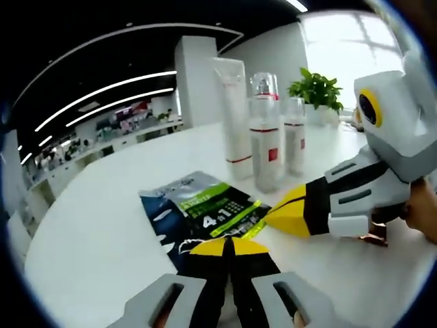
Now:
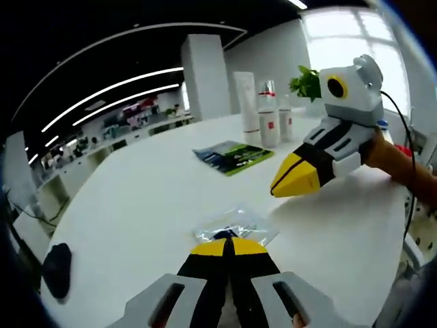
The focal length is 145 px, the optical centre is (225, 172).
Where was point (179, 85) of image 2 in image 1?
[173, 89]
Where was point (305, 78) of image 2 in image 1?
[307, 82]
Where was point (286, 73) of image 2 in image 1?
[283, 78]
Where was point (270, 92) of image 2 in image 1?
[270, 93]
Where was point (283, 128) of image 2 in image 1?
[289, 155]
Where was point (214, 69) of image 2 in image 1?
[207, 73]
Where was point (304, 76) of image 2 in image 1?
[306, 79]
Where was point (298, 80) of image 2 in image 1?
[299, 85]
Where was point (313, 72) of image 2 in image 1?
[316, 75]
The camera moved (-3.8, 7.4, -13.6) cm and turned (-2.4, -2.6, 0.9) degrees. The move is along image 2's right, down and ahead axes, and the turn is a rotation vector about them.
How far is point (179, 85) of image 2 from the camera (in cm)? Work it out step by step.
In image 1: (173, 89)
Lens distortion: too large to triangulate
Depth by eye ≈ 433.5 cm
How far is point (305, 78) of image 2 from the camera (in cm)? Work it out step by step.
In image 1: (307, 82)
Lens distortion: too large to triangulate
Depth by eye ≈ 71.7 cm
